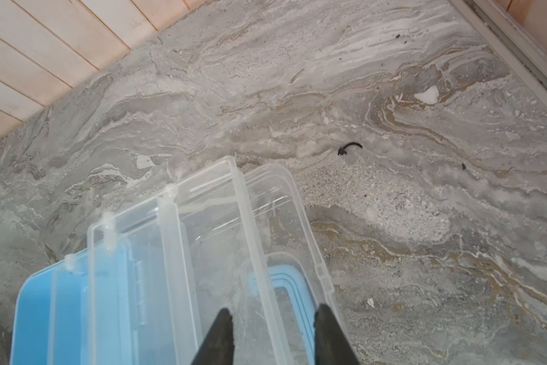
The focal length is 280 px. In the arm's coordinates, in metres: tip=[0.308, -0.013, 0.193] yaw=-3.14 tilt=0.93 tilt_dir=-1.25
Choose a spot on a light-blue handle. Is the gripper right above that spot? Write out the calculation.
Light-blue handle: at (290, 277)
Where the gripper would land: (343, 301)
Gap right in the image ≈ -0.049 m
Gap up in the image ≈ 0.019 m
Image right, in the arm's axes = (cos(yaw), sin(yaw)) = (cos(-3.14), sin(-3.14)) = (-1.000, -0.002)
Image up, in the arm's axes = (-sin(yaw), cos(yaw)) = (0.002, -1.000)
Move = gap right * image right + gap up * image up = -0.049 * (-1.000, -0.002) + 0.019 * (0.002, -1.000) = (0.049, -0.019) m
Goal = tip + move = (0.308, -0.013) + (0.049, -0.019) = (0.357, -0.032) m
Distance to move = sqrt(0.049^2 + (-0.019)^2) = 0.053 m
Lined up (within 0.02 m)? 0.053 >= 0.02, so no
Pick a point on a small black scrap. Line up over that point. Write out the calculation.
Small black scrap: at (348, 148)
Where the gripper would land: (343, 301)
Gap right in the image ≈ 0.020 m
Gap up in the image ≈ 0.136 m
Image right, in the arm's axes = (cos(yaw), sin(yaw)) = (cos(-3.14), sin(-3.14)) = (-1.000, -0.002)
Image up, in the arm's axes = (-sin(yaw), cos(yaw)) = (0.002, -1.000)
Move = gap right * image right + gap up * image up = 0.020 * (-1.000, -0.002) + 0.136 * (0.002, -1.000) = (-0.020, -0.136) m
Goal = tip + move = (0.308, -0.013) + (-0.020, -0.136) = (0.288, -0.149) m
Distance to move = sqrt((-0.020)^2 + (-0.136)^2) = 0.137 m
Already lined up (within 0.02 m)? 0.137 >= 0.02, so no
